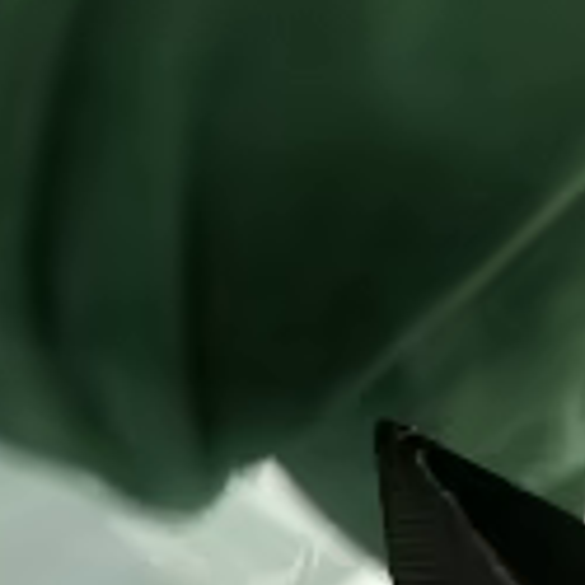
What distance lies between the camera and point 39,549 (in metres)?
0.238

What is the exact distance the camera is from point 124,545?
25.6 cm

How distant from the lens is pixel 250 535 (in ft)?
0.942

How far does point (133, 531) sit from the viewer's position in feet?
0.843

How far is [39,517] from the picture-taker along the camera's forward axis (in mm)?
236

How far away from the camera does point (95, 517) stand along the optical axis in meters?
0.247
